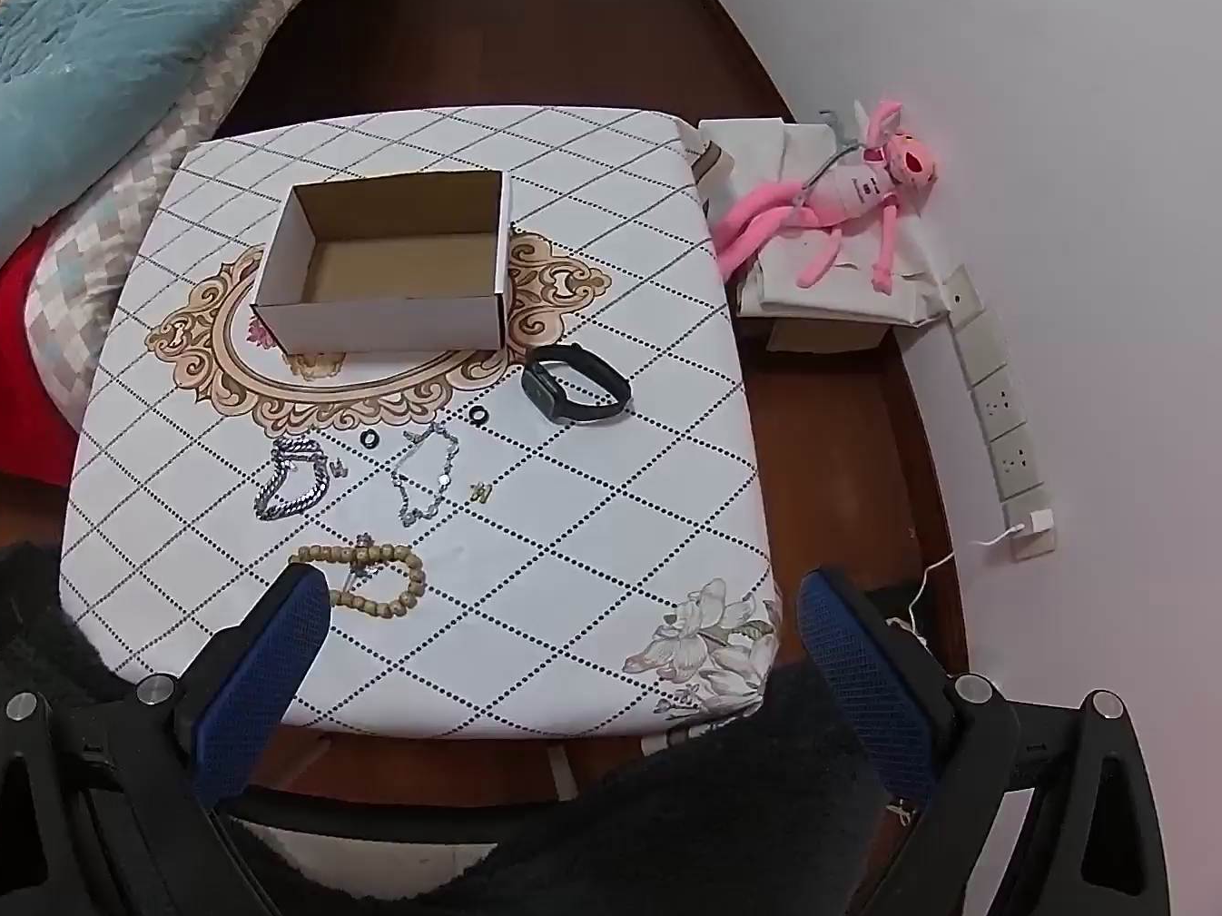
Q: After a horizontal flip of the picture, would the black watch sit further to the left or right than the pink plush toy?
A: Right
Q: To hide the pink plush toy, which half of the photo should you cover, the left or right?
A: Right
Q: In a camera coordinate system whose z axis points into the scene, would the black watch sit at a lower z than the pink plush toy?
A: Yes
